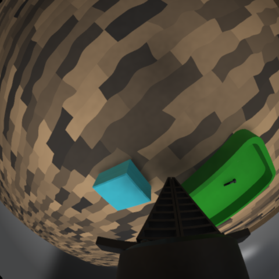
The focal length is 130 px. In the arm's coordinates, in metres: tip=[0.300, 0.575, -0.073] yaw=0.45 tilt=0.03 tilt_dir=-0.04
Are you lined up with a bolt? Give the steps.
Bolt: pixel (233, 181)
Where the gripper would land: (168, 168)
Error right in the picture ~ 0.082 m
Error up in the picture ~ -0.019 m
Picture right, in the arm's axes = (cos(yaw), sin(yaw)) = (cos(0.45), sin(0.45)) = (0.900, 0.435)
Picture up, in the arm's axes = (-sin(yaw), cos(yaw)) = (-0.435, 0.900)
Move = error right * picture right + error up * picture up = 0.082 * (0.900, 0.435) + (-0.019) * (-0.435, 0.900) = (0.082, 0.019) m
New position = tip + move = (0.300, 0.575) + (0.082, 0.019) = (0.382, 0.594) m
Length of the move = sqrt(0.082**2 + 0.019**2) = 0.084 m
Lined up (within 0.02 m)? 0.084 >= 0.02, so no
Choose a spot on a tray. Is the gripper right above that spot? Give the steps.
Tray: pixel (242, 170)
Where the gripper would land: (168, 168)
Error right in the picture ~ 0.092 m
Error up in the picture ~ -0.007 m
Picture right, in the arm's axes = (cos(yaw), sin(yaw)) = (cos(0.45), sin(0.45)) = (0.900, 0.435)
Picture up, in the arm's axes = (-sin(yaw), cos(yaw)) = (-0.435, 0.900)
Move = error right * picture right + error up * picture up = 0.092 * (0.900, 0.435) + (-0.007) * (-0.435, 0.900) = (0.086, 0.034) m
New position = tip + move = (0.300, 0.575) + (0.086, 0.034) = (0.386, 0.609) m
Length of the move = sqrt(0.086**2 + 0.034**2) = 0.092 m
Lined up (within 0.02 m)? 0.092 >= 0.02, so no
